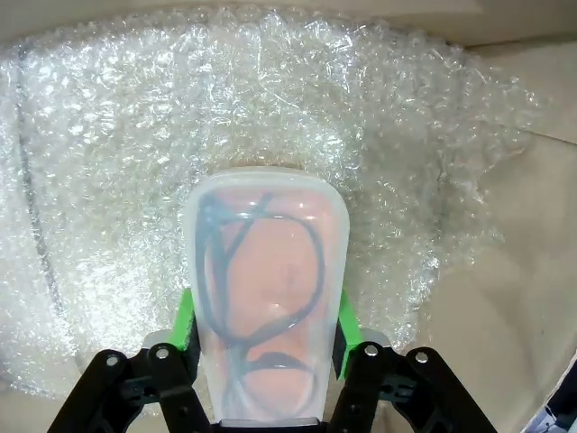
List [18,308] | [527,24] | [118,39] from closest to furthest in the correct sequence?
1. [527,24]
2. [118,39]
3. [18,308]

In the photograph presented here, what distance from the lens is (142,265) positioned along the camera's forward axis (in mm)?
146

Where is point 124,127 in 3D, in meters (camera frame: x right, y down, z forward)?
(-0.070, -0.040, 0.122)

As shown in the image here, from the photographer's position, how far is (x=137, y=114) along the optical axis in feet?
0.396

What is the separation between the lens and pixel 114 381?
7.9 centimetres

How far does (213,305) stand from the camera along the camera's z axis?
4.76 inches

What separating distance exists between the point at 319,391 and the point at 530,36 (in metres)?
0.172

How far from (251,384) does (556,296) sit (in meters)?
0.129

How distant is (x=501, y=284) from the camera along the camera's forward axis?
11.3 centimetres

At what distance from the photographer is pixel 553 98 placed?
83 millimetres

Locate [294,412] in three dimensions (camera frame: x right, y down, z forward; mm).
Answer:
(2, 91, 138)

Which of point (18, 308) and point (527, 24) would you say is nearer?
point (527, 24)

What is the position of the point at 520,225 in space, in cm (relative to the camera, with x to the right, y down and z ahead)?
(9.0, 0.1, 10.5)

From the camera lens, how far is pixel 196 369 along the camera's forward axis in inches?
4.33

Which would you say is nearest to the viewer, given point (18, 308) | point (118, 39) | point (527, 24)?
point (527, 24)

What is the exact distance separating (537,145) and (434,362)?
8.7 cm

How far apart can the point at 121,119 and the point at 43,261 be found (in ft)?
0.299

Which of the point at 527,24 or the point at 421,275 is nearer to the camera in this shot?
the point at 527,24

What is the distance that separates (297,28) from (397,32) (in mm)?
42

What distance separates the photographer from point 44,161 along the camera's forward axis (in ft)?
0.398

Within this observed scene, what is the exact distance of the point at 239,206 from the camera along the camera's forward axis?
11.4 cm

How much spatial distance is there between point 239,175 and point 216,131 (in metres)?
0.028

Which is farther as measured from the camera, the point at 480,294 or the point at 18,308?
the point at 18,308
